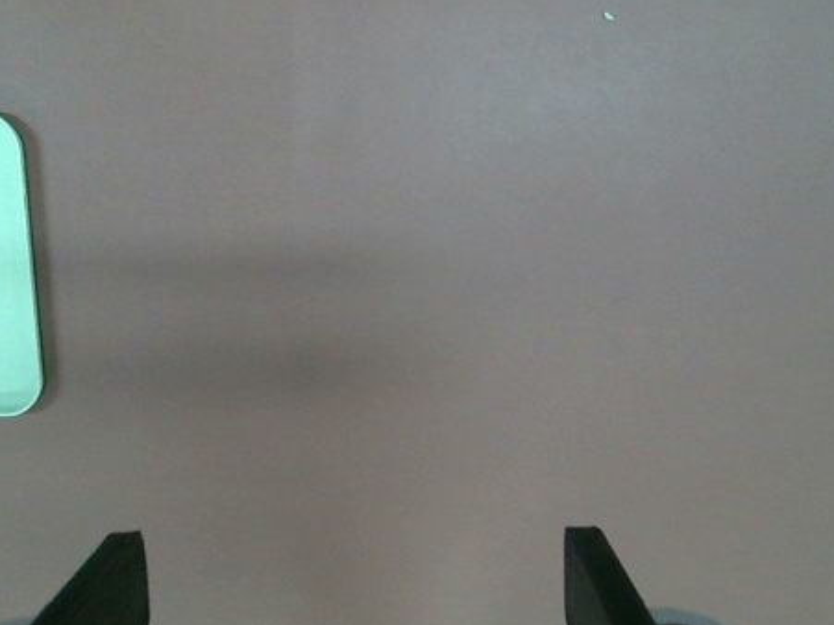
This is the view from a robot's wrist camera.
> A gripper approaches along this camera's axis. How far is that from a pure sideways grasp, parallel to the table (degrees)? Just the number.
77
